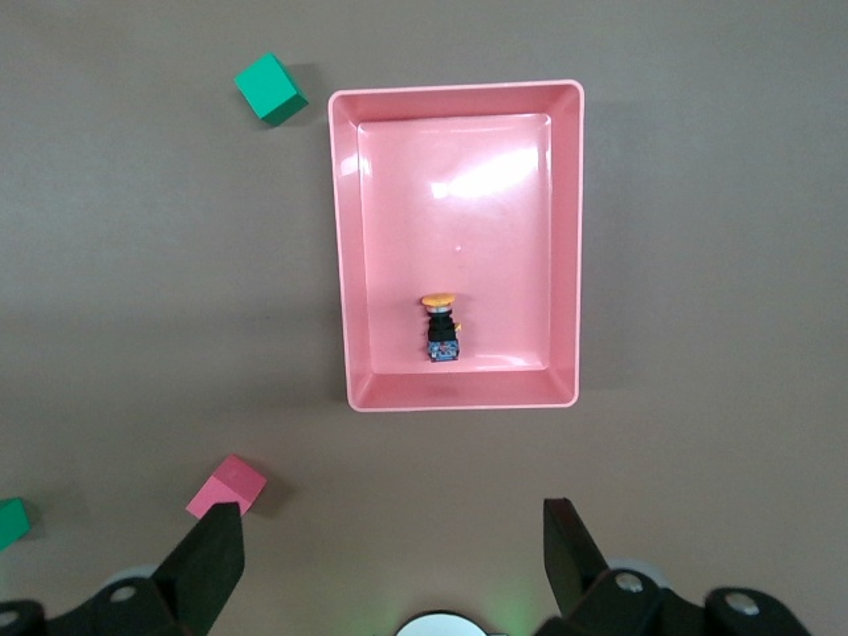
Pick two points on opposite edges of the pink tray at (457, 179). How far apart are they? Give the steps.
Actual span ≈ 32.4 cm
Opposite edges: (455, 86), (463, 407)
Span in the image = sqrt((463 - 455)^2 + (407 - 86)^2) = 321 px
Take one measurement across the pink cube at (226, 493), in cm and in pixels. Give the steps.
Actual span ≈ 6.1 cm
Opposite edges: (207, 479), (247, 510)
Span in the image = sqrt((247 - 207)^2 + (510 - 479)^2) = 51 px
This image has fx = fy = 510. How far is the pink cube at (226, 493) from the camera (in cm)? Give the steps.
Distance = focal length * actual span / span in the image = 510 * 6.1 / 51 = 61.0 cm
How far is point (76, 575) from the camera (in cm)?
72.1
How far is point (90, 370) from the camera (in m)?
0.655
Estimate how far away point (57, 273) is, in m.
0.630
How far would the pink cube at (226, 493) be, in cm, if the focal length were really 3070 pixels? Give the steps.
Distance = focal length * actual span / span in the image = 3070 * 6.1 / 51 = 367.2 cm
